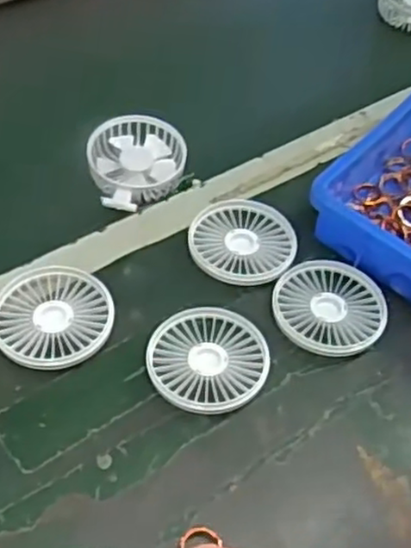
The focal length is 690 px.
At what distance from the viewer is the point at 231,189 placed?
627mm

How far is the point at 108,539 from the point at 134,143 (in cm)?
36.2

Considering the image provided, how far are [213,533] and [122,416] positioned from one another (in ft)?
0.333

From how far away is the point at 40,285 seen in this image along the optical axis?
531 mm

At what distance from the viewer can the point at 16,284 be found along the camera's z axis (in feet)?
1.738

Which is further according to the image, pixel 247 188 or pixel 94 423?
pixel 247 188

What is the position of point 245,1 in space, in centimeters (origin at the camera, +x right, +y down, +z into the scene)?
(5.0, -33.4, 84.7)

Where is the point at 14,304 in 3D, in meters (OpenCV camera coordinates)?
(-0.144, 0.023, 0.517)

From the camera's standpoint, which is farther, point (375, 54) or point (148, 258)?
point (375, 54)

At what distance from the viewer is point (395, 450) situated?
48.7cm

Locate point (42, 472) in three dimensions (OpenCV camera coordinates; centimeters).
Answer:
(-10.8, 13.2, 45.4)

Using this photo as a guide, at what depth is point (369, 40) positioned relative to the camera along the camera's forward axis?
0.822 metres

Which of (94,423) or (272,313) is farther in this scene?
(272,313)

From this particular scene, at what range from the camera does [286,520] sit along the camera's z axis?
0.452 meters

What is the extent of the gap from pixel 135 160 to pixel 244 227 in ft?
0.428

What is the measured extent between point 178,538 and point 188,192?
1.004ft

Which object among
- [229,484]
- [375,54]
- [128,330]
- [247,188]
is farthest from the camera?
[375,54]

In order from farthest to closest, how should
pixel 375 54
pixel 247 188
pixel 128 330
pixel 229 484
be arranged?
pixel 375 54 > pixel 247 188 > pixel 128 330 > pixel 229 484

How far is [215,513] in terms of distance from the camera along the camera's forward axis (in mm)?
450

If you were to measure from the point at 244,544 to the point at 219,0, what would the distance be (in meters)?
0.652

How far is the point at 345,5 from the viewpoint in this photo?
84.1 centimetres

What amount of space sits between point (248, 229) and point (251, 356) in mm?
123

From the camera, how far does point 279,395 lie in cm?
50.3
